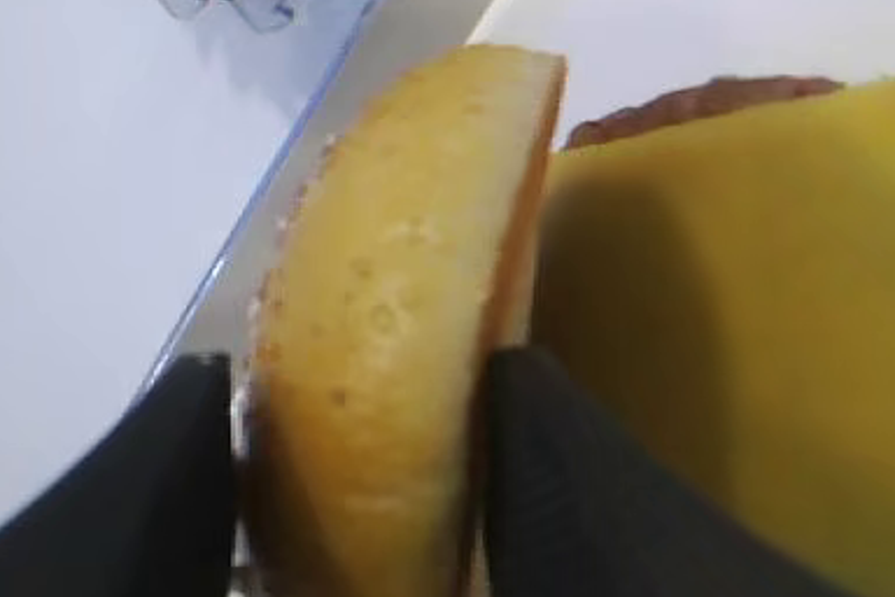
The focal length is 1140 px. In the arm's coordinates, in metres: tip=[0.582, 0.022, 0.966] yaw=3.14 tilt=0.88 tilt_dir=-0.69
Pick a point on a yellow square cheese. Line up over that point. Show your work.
Yellow square cheese: at (767, 278)
Where the gripper would land: (357, 478)
Gap right in the image ≈ 0.019 m
Gap up in the image ≈ 0.023 m
Image right, in the arm's axes = (cos(yaw), sin(yaw)) = (cos(3.14), sin(3.14)) = (-1.000, 0.002)
Image up, in the arm's axes = (-sin(yaw), cos(yaw)) = (-0.002, -1.000)
Move = gap right × image right + gap up × image up = 0.019 × (-1.000, 0.002) + 0.023 × (-0.002, -1.000) = (-0.019, -0.023) m
Goal = tip + move = (0.582, 0.022) + (-0.019, -0.023) = (0.563, -0.001) m
Length of the move = √((-0.019)² + (-0.023)²) = 0.030 m
Lined up before moving (within 0.02 m)? 0.030 ≥ 0.02, so no
